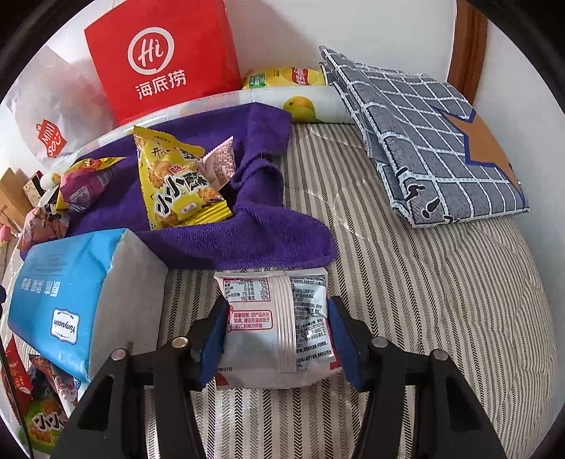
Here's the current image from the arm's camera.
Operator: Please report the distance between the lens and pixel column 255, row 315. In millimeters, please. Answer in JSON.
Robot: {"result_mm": 104}
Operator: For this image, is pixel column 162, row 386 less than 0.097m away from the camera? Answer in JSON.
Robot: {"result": true}
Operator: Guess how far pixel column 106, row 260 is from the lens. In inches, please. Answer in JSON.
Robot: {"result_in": 3}
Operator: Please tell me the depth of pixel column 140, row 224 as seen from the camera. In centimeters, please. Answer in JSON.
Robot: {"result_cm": 17}
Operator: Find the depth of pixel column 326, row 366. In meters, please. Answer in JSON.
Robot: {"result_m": 0.10}
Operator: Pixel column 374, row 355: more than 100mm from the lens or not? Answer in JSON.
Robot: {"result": false}
